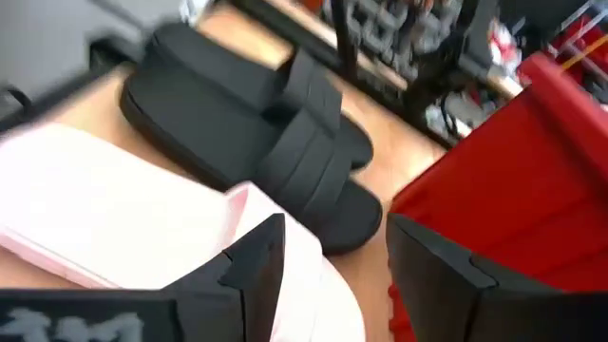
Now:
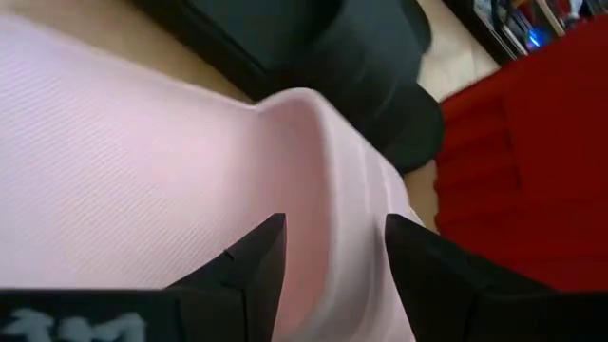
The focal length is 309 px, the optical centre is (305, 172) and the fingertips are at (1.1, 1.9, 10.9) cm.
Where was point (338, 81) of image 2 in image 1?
[279, 185]
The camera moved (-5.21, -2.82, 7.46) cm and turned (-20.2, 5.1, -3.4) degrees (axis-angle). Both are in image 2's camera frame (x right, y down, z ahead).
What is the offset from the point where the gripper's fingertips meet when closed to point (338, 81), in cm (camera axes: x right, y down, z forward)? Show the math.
Same point in image 1: (279, 185)
Lens distortion: small
Corrected for the turn = (279, 185) rotated by (20.2, -5.1, 3.4) degrees = (251, 70)
Shift in x = 251 − 338 = -87 px
Pixels from centre = 251 − 305 = -54 px
Depth = (focal length × move right − pixels from centre × move ahead) / shift = (309 × (-5.21) − (-54) × 7.46) / (-87) = (-1609.89 − (-402.84)) / (-87) = -1207.05 / (-87) = 13.9 cm
Right of the camera = (x − centre x) × depth / focal length = (338 − 305) × 13.9 / 309 = 1.5 cm
Down from the camera = (y − centre y) × depth / focal length = (81 − 172) × 13.9 / 309 = -4.1 cm
Offset = (right, down, depth) − fingertips = (1.5, -4.1, 13.9) − (1.1, 1.9, 10.9) = (0.4, -6.0, 3.0) cm
Would closing now pinch that exact spot? no
